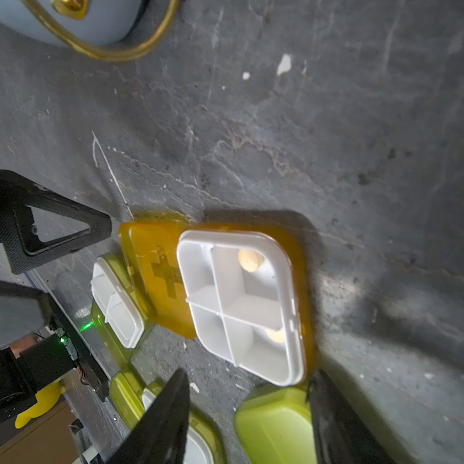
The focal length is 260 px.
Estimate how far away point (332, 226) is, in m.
0.099
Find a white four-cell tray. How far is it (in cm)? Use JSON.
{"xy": [242, 305], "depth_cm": 12.1}
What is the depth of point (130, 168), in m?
0.172
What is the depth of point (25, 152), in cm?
29.9
